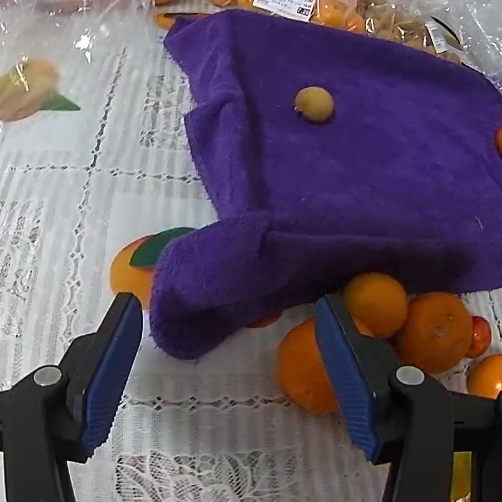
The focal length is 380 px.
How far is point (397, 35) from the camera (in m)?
0.344
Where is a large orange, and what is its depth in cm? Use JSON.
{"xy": [433, 341], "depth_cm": 15.0}
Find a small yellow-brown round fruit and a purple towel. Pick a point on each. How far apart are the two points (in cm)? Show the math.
Small yellow-brown round fruit: pixel (312, 101), depth ≈ 24.3 cm
Purple towel: pixel (402, 186), depth ≈ 23.6 cm
Gap across the image ≈ 8.2 cm
Depth gap = 24.3 - 23.6 = 0.7 cm
Total distance = sqrt(gap across the image^2 + depth gap^2) = sqrt(8.2^2 + 0.7^2) = 8.2 cm
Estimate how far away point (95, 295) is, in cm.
16.3
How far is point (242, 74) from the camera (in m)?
0.251
